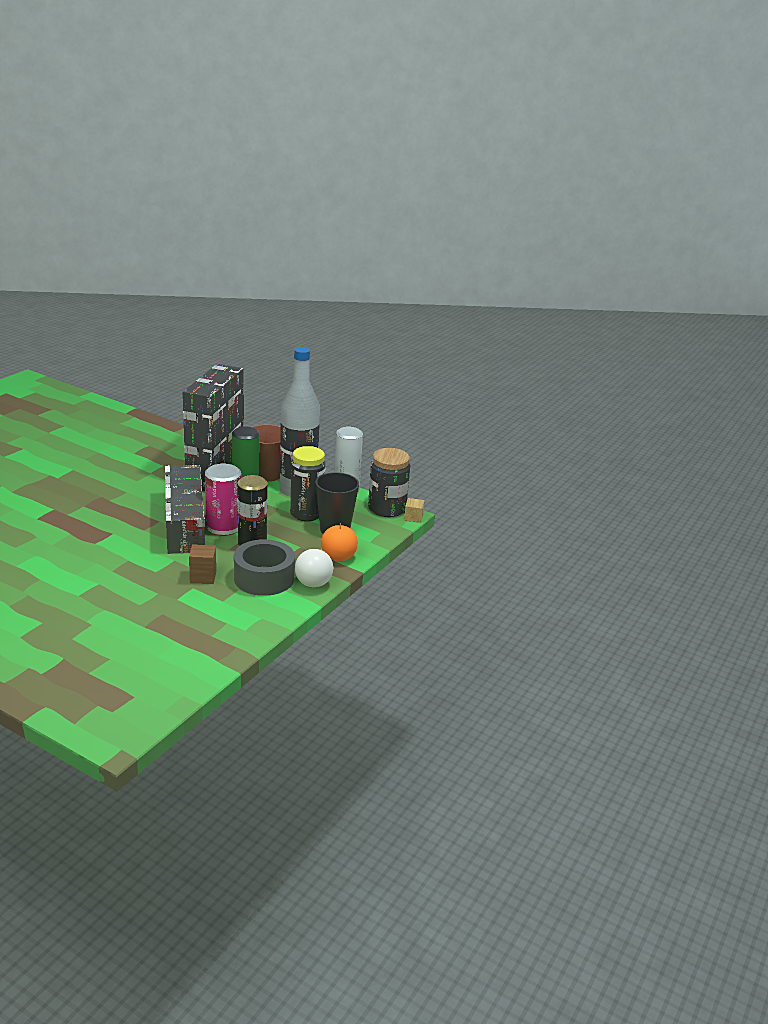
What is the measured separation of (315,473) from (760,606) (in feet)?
5.596

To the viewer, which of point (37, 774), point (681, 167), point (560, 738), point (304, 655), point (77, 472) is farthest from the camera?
point (681, 167)

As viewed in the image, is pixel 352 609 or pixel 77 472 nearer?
pixel 77 472

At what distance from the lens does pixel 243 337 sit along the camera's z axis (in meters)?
4.649

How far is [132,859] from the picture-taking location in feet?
6.692

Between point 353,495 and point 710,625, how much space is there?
4.848 ft

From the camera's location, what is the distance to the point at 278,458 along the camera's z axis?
2.052m

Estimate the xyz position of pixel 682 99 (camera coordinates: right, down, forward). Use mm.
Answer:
(1443, -1993, 4866)

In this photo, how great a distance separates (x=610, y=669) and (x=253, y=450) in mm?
1244

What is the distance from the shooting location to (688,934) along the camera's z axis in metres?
1.975

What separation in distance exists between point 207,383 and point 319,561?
1.571 feet

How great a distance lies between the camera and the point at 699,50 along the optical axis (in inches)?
187.48

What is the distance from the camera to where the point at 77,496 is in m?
1.972

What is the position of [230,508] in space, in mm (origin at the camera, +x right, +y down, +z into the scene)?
(-282, -6, 1853)

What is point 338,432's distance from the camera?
78.53 inches

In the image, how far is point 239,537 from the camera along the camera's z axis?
1837mm

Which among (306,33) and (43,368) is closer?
(43,368)
